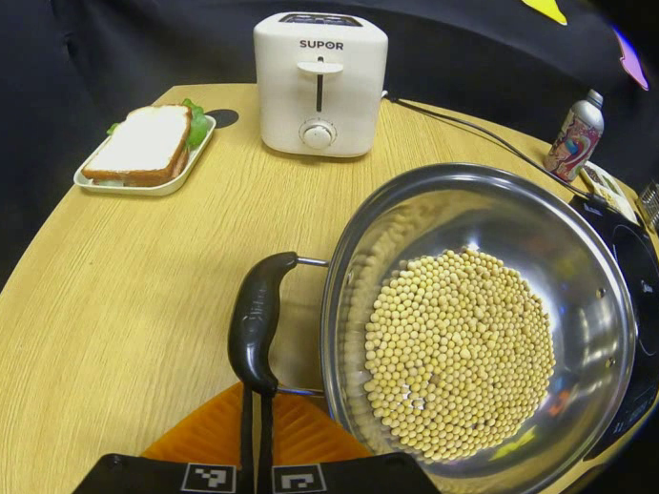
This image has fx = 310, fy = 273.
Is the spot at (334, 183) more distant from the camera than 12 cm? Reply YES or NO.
YES
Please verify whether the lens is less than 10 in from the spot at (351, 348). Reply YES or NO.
YES
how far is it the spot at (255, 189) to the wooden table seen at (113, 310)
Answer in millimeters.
My estimate is 172 mm.
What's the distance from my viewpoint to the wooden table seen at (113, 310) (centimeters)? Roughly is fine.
18 cm, roughly.
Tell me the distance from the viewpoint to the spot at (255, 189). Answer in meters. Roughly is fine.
Approximately 0.27 m.
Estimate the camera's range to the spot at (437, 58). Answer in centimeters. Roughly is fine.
The camera is 45 cm from the spot at (437, 58).
